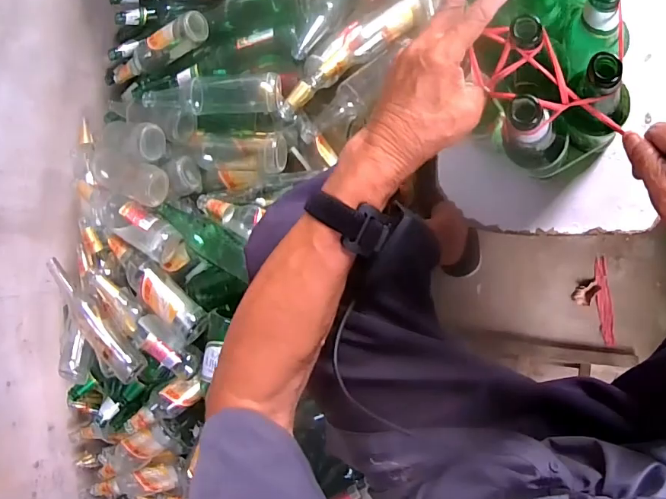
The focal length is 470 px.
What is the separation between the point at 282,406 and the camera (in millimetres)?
342

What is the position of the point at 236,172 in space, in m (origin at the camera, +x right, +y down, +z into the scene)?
(-0.185, -0.136, 0.870)

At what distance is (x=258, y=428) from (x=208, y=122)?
0.70m

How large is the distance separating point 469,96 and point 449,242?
42.5cm

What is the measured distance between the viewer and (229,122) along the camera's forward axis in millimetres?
871

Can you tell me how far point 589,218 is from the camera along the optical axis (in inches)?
20.09

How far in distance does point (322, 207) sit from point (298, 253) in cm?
3.8

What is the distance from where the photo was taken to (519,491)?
346mm

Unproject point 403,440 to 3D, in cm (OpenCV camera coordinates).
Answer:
(5.7, 18.9, 43.5)

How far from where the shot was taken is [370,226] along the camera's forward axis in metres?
0.34

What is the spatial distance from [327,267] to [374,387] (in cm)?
15.9

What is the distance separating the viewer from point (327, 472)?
895 millimetres

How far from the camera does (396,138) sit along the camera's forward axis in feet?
1.07

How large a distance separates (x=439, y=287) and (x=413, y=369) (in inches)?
16.98

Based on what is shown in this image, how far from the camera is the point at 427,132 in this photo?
0.32m

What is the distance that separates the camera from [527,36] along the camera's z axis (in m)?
0.30

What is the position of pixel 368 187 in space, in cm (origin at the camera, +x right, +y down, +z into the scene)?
(2.5, -4.5, 33.7)
